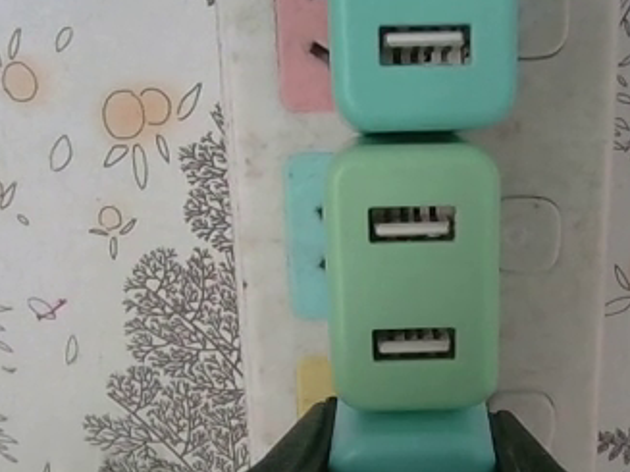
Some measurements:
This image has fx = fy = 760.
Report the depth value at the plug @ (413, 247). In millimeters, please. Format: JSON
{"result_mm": 108}
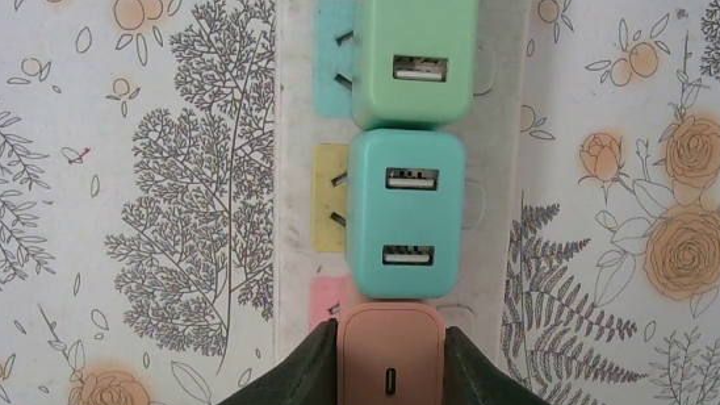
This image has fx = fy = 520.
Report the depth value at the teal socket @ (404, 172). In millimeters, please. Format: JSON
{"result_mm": 120}
